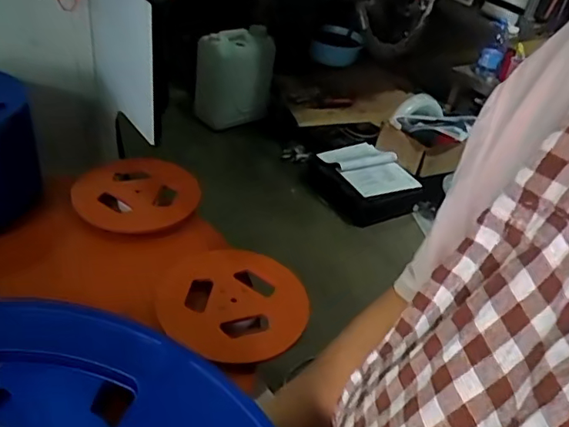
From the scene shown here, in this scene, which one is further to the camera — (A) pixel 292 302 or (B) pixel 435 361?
(A) pixel 292 302

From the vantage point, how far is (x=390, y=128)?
2076 millimetres

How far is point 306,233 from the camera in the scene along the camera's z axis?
1.877 m

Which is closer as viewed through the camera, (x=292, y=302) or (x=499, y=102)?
(x=499, y=102)

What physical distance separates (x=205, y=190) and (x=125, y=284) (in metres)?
0.911

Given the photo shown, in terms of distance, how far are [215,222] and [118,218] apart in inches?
29.23

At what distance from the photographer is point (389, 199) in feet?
6.448

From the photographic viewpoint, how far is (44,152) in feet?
3.592

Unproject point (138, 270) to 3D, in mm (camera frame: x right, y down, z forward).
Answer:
(-275, 108, 1017)

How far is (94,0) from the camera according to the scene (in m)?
1.114

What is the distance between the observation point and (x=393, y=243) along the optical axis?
6.204 ft

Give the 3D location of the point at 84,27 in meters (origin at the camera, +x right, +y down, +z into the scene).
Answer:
(-0.440, -0.408, 1.190)

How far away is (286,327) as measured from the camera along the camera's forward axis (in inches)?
36.77

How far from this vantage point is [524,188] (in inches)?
7.46

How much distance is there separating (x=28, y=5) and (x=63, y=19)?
6.9 centimetres

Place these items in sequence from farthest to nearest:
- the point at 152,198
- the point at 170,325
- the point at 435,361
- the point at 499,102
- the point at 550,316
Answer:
the point at 152,198, the point at 170,325, the point at 499,102, the point at 435,361, the point at 550,316

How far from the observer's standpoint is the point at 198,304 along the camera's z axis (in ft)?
3.088

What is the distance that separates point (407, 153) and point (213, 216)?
2.461ft

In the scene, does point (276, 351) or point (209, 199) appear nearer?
point (276, 351)

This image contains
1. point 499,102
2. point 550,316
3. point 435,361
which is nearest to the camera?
point 550,316

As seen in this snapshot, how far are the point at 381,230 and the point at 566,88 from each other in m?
1.746

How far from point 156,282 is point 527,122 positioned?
869 mm

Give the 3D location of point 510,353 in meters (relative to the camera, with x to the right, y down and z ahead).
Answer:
(0.073, 0.045, 0.173)
